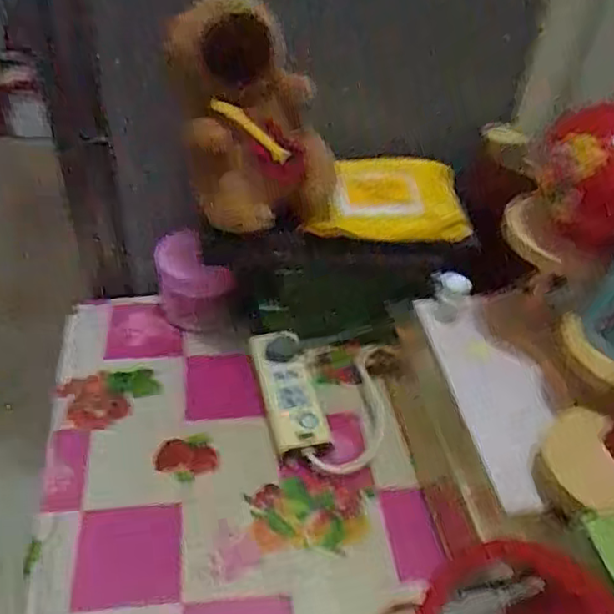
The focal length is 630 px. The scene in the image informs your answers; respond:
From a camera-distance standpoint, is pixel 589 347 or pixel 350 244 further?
pixel 350 244

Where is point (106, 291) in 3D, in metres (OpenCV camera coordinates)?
(-0.280, -0.022, 0.875)

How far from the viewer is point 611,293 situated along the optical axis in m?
0.55

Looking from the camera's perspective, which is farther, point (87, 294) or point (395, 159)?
point (87, 294)

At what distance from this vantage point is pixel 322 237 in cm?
68.5

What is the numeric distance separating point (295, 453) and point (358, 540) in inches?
4.09

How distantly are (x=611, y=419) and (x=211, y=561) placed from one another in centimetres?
37.9

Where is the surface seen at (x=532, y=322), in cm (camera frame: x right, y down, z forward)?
(23.9, 1.6, 68.2)

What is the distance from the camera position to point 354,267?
71.6 centimetres

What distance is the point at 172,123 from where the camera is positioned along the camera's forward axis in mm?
583

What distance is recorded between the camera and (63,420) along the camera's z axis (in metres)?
0.69

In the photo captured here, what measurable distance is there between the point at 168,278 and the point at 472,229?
14.14 inches

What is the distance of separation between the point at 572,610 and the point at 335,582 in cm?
20.3

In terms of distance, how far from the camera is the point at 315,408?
2.182 feet

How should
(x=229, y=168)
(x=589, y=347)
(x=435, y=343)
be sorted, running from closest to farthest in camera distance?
(x=589, y=347) → (x=229, y=168) → (x=435, y=343)

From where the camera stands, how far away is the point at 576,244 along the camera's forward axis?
0.62 m

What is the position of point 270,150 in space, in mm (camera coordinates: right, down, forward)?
(-35, -152, 618)

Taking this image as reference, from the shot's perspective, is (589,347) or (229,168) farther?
(229,168)

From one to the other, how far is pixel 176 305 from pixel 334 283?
0.661ft

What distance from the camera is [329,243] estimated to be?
2.267ft

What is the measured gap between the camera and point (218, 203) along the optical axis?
2.228 ft

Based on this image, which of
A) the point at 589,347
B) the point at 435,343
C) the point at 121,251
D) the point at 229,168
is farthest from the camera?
the point at 121,251

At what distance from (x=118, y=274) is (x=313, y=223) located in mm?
319
